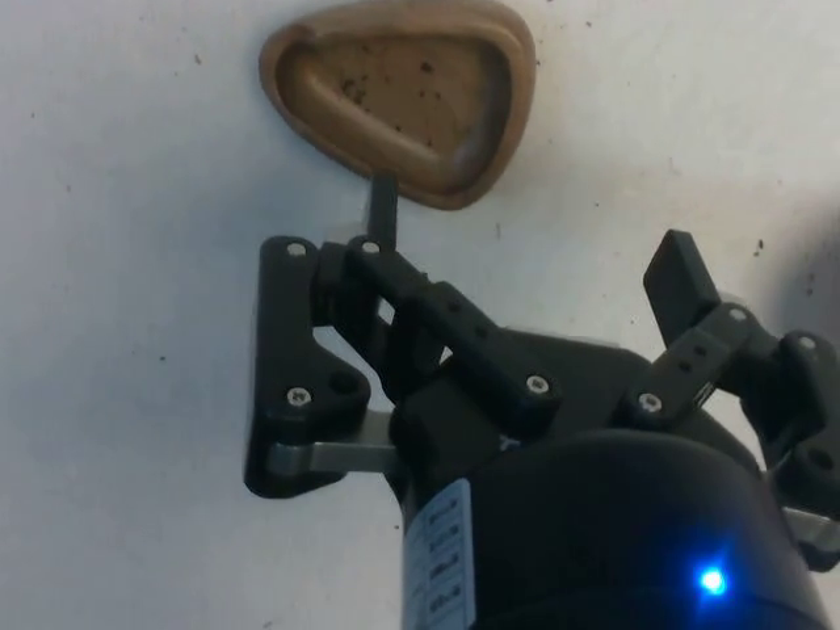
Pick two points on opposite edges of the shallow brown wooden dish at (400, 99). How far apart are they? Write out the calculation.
Physical size ≈ 9.6 cm
Opposite edges: (273, 105), (530, 105)
Apparent size = 530 − 273 = 257 px
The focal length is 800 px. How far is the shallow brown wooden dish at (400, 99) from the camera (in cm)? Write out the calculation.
Distance from the camera = focal length × physical size / apparent size = 800 × 9.6 / 257 = 29.9 cm
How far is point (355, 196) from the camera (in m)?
0.328
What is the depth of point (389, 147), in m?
0.309
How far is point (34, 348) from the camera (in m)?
0.391
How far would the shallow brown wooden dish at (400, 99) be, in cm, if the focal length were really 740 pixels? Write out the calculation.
Distance from the camera = focal length × physical size / apparent size = 740 × 9.6 / 257 = 27.6 cm
